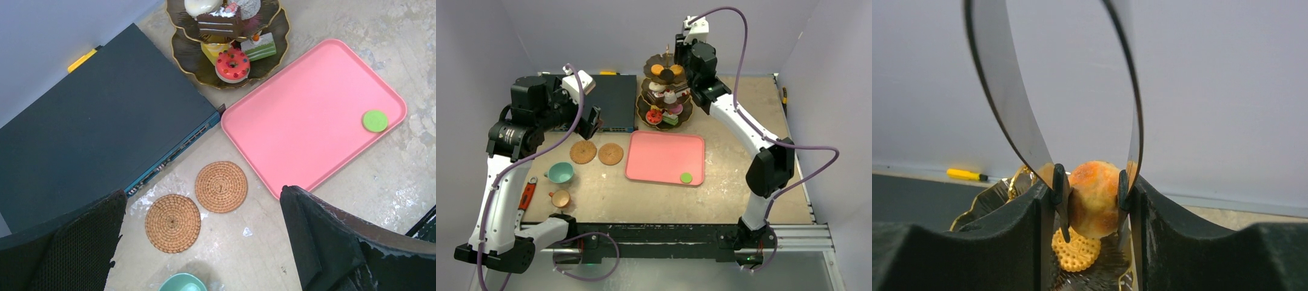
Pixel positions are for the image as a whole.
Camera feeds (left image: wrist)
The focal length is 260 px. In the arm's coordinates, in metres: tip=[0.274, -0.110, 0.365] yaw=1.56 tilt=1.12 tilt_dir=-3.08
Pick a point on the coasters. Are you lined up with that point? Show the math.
Coasters: pixel (221, 186)
Where the gripper would land if lowered vertically: (241, 215)
Offset right in the image: about -0.038 m
Offset up in the image: about 0.053 m
Image right, in the arm's axes = (cos(yaw), sin(yaw)) = (cos(1.56), sin(1.56)) = (0.011, 1.000)
Image up, in the arm's axes = (-sin(yaw), cos(yaw)) = (-1.000, 0.011)
Move = offset right * image right + offset up * image up = -0.038 * (0.011, 1.000) + 0.053 * (-1.000, 0.011) = (-0.053, -0.037) m
New position = tip + move = (0.274, -0.110) + (-0.053, -0.037) = (0.221, -0.147) m
Length of the move = sqrt((-0.053)^2 + (-0.037)^2) = 0.065 m
Lined up (within 0.02 m)? 0.065 >= 0.02, so no
